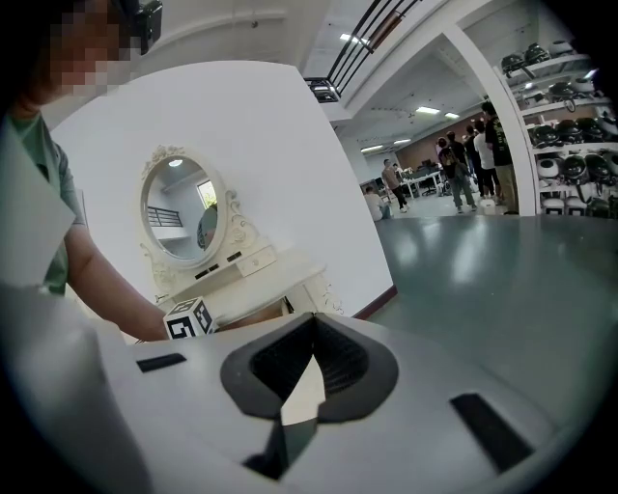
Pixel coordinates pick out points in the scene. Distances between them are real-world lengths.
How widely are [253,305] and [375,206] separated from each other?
12.488 ft

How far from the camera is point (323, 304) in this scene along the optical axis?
41.9 cm

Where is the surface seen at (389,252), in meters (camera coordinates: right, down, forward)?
(1.067, 0.125, 1.876)

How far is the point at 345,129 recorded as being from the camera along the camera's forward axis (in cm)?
292.3

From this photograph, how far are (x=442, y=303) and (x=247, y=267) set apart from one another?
1.317 meters

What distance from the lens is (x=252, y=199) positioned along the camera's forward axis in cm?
72.3

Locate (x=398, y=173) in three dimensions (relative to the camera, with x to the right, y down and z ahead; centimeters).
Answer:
(320.1, -261.0, 467.7)

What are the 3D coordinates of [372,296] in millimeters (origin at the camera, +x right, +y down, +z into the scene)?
(455, 405, 1026)

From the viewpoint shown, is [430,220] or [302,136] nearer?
[302,136]

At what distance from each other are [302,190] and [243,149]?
410mm

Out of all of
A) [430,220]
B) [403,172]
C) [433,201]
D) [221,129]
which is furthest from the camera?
[403,172]

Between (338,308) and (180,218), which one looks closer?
(338,308)

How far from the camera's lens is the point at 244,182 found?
70.3cm

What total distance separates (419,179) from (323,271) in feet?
18.444

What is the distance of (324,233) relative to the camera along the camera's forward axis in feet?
2.839

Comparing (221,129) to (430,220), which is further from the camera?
(430,220)

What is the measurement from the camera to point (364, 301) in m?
1.005

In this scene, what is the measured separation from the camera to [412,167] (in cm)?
468.0

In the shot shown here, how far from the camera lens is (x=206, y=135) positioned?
602 millimetres

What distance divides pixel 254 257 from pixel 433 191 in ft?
19.332

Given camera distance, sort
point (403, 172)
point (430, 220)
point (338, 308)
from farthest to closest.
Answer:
point (403, 172), point (430, 220), point (338, 308)

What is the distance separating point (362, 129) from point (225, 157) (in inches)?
156.50

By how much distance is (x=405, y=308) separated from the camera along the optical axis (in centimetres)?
96.6
